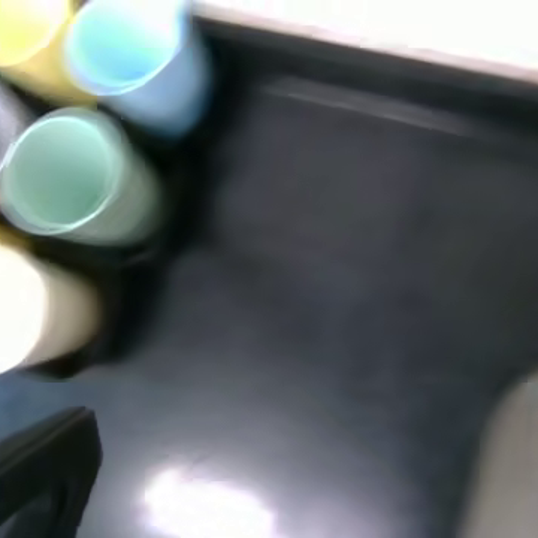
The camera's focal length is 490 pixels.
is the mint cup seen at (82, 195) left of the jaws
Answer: Yes.
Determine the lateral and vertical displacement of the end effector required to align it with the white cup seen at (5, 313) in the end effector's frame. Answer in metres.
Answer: 0.192 meters left; 0.076 meters down.
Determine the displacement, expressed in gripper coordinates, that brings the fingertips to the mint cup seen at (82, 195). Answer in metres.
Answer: 0.170 meters left; 0.030 meters down; 0.235 meters forward.
